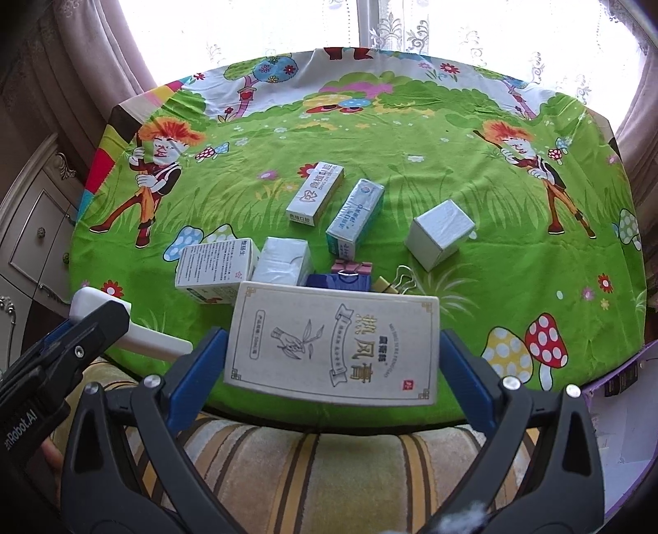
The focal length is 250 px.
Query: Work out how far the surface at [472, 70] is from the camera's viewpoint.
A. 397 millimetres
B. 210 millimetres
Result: A.
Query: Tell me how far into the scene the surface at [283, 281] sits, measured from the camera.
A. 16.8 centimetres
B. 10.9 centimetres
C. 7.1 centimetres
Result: A.
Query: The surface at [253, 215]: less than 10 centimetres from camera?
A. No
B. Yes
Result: A.
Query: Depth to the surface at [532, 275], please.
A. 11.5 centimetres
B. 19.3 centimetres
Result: B.
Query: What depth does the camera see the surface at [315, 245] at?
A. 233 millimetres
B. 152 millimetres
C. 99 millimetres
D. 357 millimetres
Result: A.
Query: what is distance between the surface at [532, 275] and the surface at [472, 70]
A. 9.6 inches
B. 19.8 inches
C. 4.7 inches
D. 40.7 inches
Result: B.
